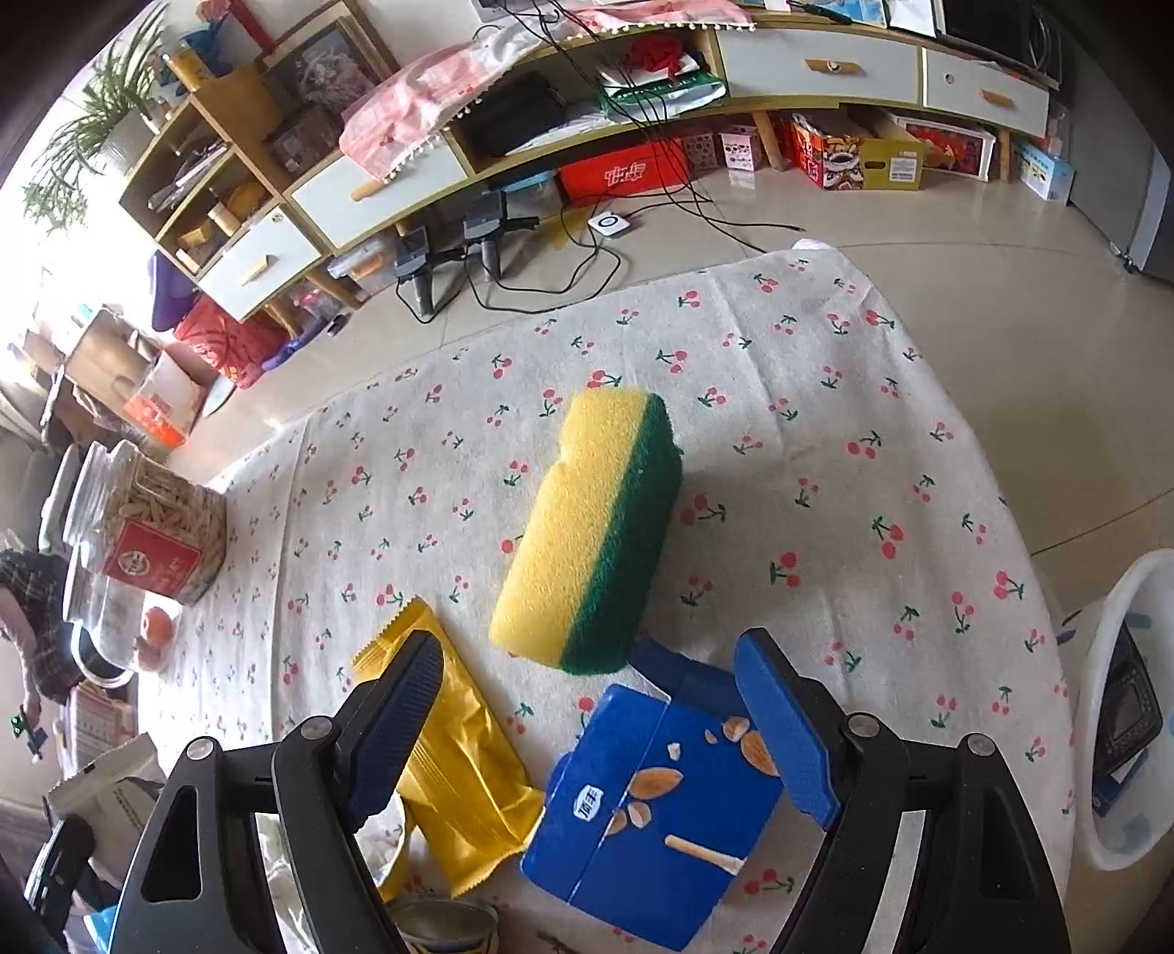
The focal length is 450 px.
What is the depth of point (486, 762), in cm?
15.5
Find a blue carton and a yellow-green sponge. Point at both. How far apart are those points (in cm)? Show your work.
Blue carton: pixel (695, 813), depth ~ 12.0 cm
Yellow-green sponge: pixel (569, 607), depth ~ 12.0 cm
Difference across the image ~ 8.1 cm
Depth difference = 12.0 - 12.0 = 0.0 cm
Straight-line distance = sqrt(difference across the image**2 + depth difference**2) = sqrt(8.1**2 + 0.0**2) = 8.1 cm
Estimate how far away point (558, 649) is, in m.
0.118
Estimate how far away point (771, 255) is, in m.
0.223
